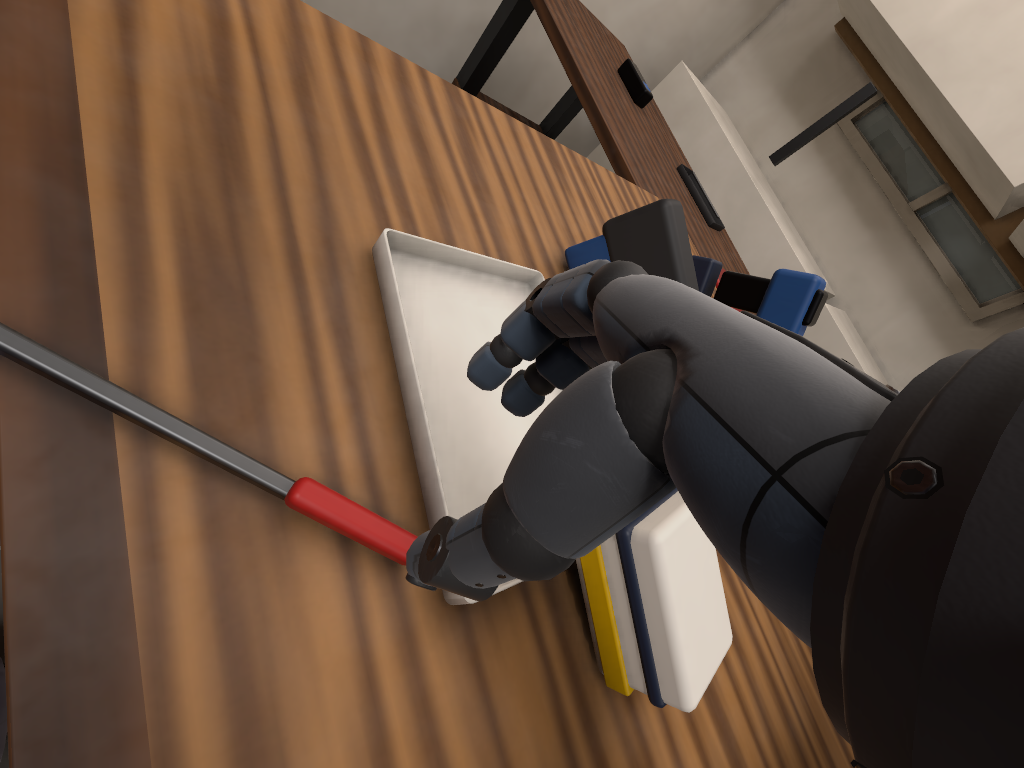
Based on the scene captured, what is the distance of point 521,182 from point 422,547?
59.9 centimetres

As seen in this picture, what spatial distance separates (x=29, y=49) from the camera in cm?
25.7

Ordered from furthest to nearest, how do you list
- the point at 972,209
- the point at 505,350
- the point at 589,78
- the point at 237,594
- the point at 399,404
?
1. the point at 972,209
2. the point at 589,78
3. the point at 399,404
4. the point at 237,594
5. the point at 505,350

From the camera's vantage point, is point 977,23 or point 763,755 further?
point 977,23

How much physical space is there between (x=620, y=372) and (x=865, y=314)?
3.031 metres

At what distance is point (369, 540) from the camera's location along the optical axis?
25.1 centimetres

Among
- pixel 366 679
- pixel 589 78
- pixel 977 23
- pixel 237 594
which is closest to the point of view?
pixel 237 594

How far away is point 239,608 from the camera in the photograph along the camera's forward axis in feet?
0.700

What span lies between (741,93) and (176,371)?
3522 mm

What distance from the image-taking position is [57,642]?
172 millimetres

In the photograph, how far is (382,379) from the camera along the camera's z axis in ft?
1.058

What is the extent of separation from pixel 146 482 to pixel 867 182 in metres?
3.218

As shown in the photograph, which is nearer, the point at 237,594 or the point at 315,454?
the point at 237,594

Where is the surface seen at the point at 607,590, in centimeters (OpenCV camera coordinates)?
(7.2, 15.5, 31.1)

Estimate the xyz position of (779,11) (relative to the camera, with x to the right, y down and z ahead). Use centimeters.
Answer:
(162.7, -226.5, 252.2)

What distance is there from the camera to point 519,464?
84mm

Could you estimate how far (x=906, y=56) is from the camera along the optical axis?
5.765 ft

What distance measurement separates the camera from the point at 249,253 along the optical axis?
29.5 centimetres

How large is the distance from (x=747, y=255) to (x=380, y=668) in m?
2.359

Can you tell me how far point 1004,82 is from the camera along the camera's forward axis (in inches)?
60.25

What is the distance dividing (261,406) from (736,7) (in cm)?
344.7

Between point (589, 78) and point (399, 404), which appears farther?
point (589, 78)

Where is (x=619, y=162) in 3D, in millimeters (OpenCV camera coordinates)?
(318, -655, 1226)
